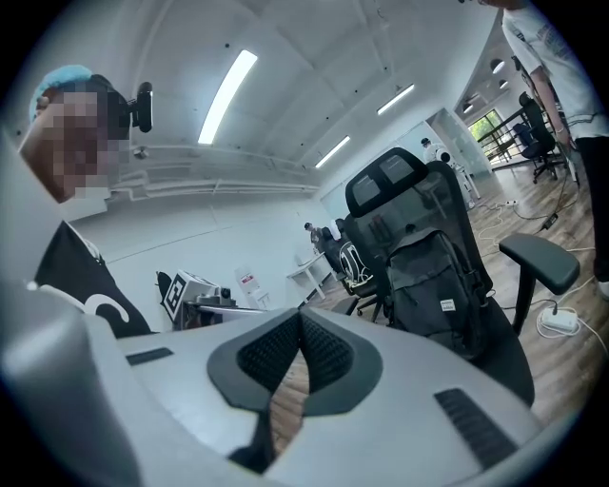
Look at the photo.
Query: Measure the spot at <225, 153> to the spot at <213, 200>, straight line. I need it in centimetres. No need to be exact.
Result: approx. 104 centimetres
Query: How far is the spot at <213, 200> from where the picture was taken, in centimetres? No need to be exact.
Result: approx. 258 centimetres
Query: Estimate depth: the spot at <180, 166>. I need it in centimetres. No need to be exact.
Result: approx. 193 centimetres
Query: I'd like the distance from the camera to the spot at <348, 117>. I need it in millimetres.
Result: approx. 3246 millimetres
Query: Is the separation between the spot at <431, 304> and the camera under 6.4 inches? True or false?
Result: false
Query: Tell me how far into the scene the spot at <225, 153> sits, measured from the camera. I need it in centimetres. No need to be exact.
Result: approx. 257 centimetres
